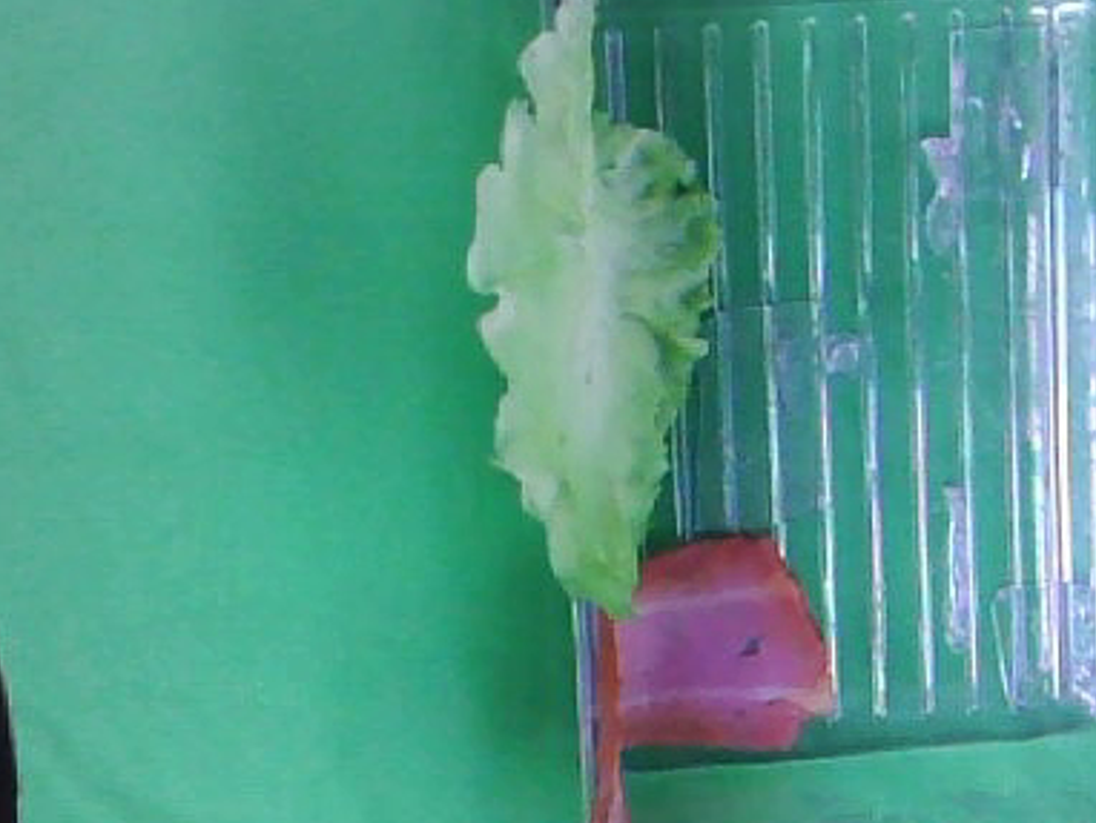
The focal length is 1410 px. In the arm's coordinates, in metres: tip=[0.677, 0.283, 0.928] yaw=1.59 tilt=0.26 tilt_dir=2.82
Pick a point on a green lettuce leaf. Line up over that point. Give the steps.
Green lettuce leaf: at (621, 262)
Going straight down, the gripper lands at: (508, 462)
Gap right in the image ≈ 0.030 m
Gap up in the image ≈ 0.027 m
Image right, in the arm's axes = (cos(yaw), sin(yaw)) = (cos(1.59), sin(1.59)) = (-0.019, 1.000)
Image up, in the arm's axes = (-sin(yaw), cos(yaw)) = (-1.000, -0.019)
Move = gap right × image right + gap up × image up = 0.030 × (-0.019, 1.000) + 0.027 × (-1.000, -0.019) = (-0.028, 0.029) m
New position = tip + move = (0.677, 0.283) + (-0.028, 0.029) = (0.649, 0.312) m
Length of the move = √((-0.028)² + 0.029²) = 0.040 m
Lined up to begin with (within 0.02 m)? 0.040 ≥ 0.02, so no
